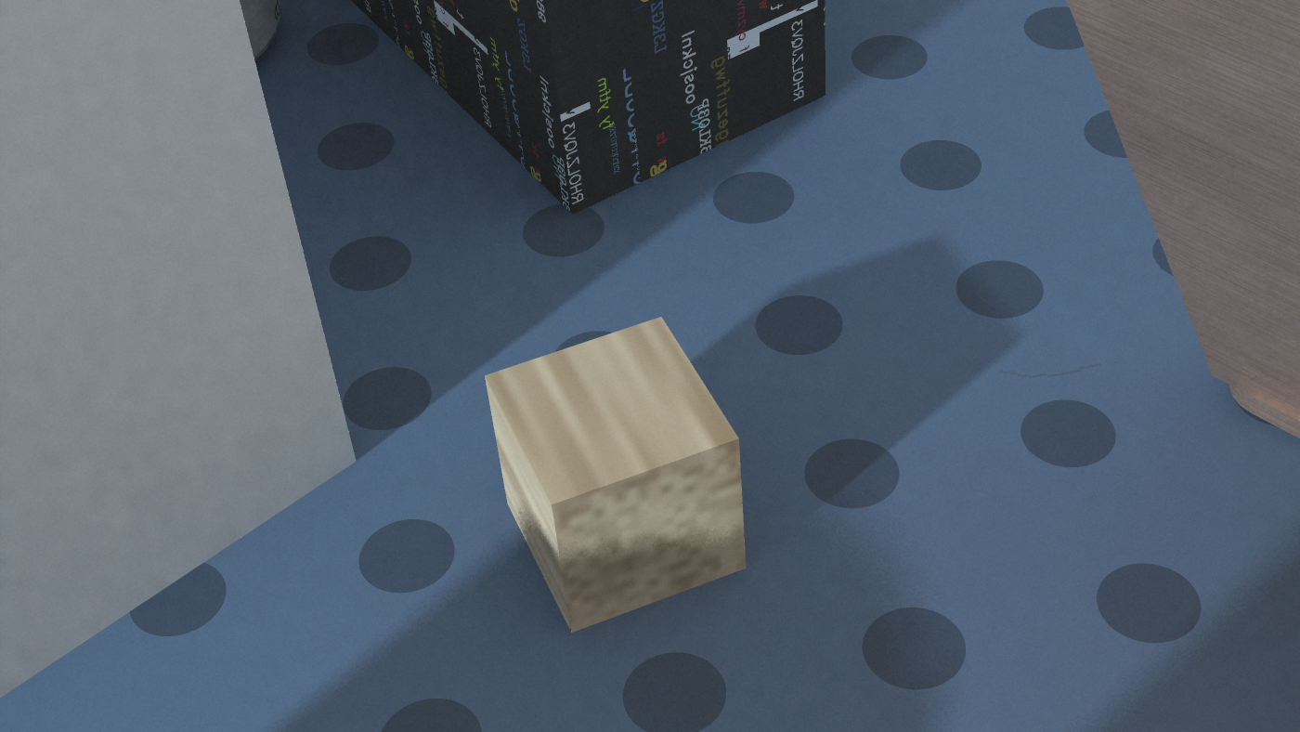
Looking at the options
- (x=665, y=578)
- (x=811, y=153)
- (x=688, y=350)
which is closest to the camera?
(x=665, y=578)

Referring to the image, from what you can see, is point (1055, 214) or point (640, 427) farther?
point (1055, 214)

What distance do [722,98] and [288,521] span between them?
132mm

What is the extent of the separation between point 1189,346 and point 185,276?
0.185 metres

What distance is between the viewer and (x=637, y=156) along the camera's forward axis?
16.21 inches

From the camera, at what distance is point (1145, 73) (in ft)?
0.835

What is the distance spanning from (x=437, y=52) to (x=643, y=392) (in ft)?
0.465

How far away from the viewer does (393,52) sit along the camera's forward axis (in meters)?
0.459

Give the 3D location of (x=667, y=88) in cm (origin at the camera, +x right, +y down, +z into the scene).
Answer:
(0.4, -5.7, 40.5)

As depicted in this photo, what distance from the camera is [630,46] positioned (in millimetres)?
393

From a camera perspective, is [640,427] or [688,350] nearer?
[640,427]

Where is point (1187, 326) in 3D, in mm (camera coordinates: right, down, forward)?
(102, -8, 375)

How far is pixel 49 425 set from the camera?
309mm

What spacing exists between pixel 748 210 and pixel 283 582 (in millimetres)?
127

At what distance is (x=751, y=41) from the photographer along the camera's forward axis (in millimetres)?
411

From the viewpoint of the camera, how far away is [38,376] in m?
0.303

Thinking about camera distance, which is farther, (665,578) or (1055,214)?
(1055,214)

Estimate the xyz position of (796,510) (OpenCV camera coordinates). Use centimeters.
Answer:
(2.6, 2.6, 34.9)

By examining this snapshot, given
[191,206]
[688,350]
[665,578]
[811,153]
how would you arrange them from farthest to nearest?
[811,153] → [688,350] → [665,578] → [191,206]

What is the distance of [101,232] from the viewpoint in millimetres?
298

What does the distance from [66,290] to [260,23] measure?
167 millimetres

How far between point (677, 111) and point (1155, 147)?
15.3cm

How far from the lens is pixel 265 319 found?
13.02 inches
